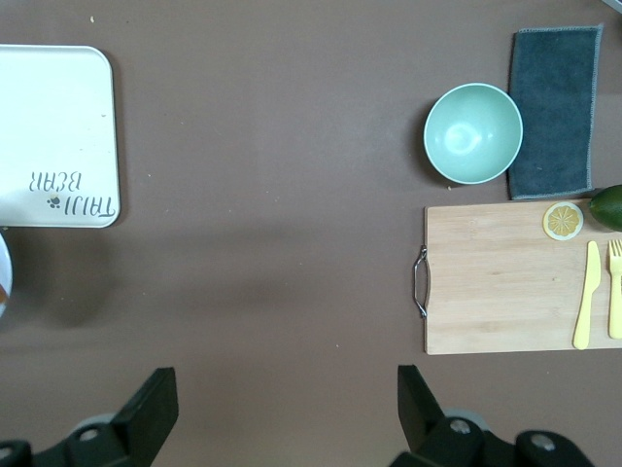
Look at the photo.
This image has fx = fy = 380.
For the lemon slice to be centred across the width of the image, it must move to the left.
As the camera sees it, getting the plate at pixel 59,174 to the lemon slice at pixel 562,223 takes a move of 76.6 cm to the right, 7.6 cm down and 1.9 cm back.
